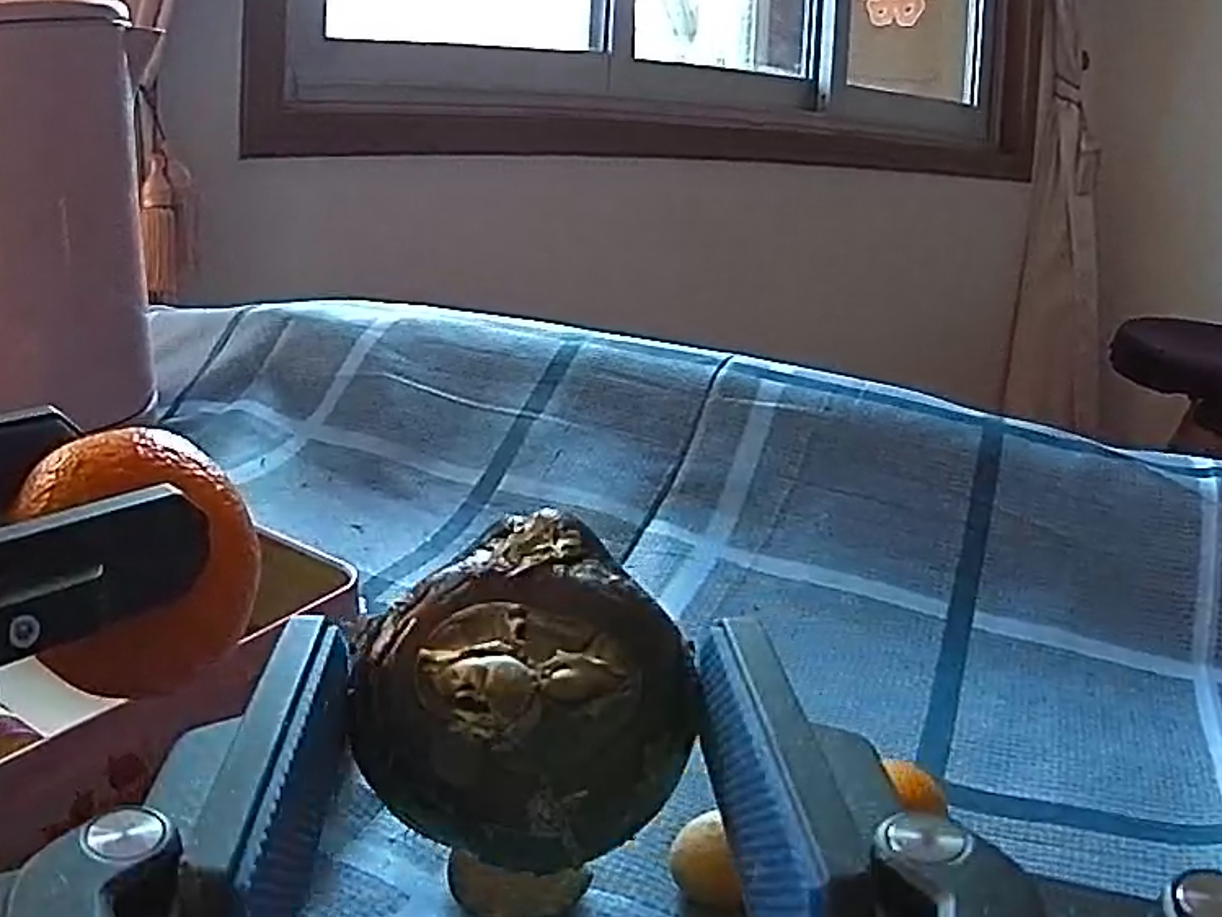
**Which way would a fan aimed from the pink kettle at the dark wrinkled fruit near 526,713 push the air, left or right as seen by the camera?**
Right

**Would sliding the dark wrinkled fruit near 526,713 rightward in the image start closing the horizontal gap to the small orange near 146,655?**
No

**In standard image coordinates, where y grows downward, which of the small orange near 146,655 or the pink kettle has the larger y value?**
The small orange

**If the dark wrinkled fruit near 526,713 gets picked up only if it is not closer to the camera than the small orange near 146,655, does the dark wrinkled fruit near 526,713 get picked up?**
No

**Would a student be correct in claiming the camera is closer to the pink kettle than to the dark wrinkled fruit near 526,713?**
No

